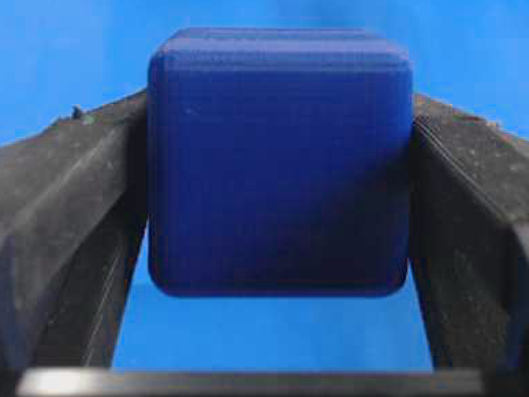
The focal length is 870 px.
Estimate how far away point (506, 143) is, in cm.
12.3
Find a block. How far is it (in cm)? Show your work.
Pixel: (278, 164)
Endpoints: (146, 162), (406, 162)
Apparent span = 406 − 146 = 260 px
Physical span ≈ 4.1 cm
Depth = focal length × physical span ÷ apparent span = 870 × 4.1 ÷ 260 = 13.7 cm
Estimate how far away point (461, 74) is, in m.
0.540
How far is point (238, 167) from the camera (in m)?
0.137
